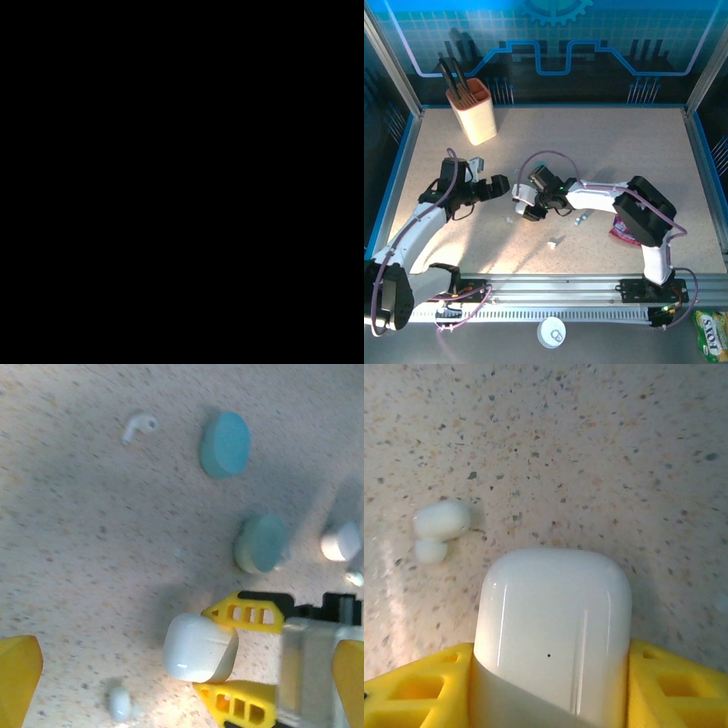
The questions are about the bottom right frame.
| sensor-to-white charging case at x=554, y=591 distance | 80mm |
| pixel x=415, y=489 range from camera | 127mm |
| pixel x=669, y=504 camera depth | 127mm |
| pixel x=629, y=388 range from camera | 137mm |
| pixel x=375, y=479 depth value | 128mm |
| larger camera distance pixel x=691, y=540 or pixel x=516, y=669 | Pixel x=691, y=540 |
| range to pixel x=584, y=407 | 135mm |
